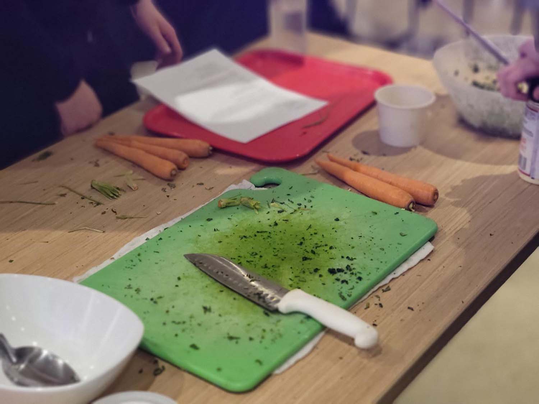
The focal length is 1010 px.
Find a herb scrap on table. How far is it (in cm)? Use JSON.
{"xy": [87, 229], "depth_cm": 163.1}
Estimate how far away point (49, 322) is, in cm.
139.0
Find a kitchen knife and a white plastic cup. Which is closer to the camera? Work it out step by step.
Kitchen knife: at (284, 297), depth ≈ 140.7 cm
White plastic cup: at (404, 114), depth ≈ 179.2 cm
Depths: 140.7 < 179.2
Answer: kitchen knife
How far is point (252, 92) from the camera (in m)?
2.042
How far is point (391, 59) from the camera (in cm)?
220.2
